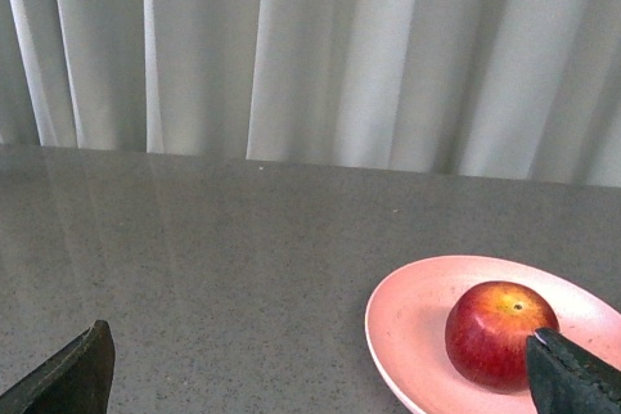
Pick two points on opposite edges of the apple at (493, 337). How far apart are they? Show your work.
True span ≈ 8.0 cm
Edges: (470, 379), (524, 285)
Span in the image = √((524 - 470)² + (379 - 285)²) = 108 px
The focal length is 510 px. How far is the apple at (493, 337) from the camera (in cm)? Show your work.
Depth = focal length × true span / span in the image = 510 × 8.0 / 108 = 37.8 cm
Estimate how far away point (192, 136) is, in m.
0.759
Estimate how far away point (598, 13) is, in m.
0.601
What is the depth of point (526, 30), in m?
0.609
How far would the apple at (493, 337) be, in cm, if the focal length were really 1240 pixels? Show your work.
Depth = focal length × true span / span in the image = 1240 × 8.0 / 108 = 91.9 cm
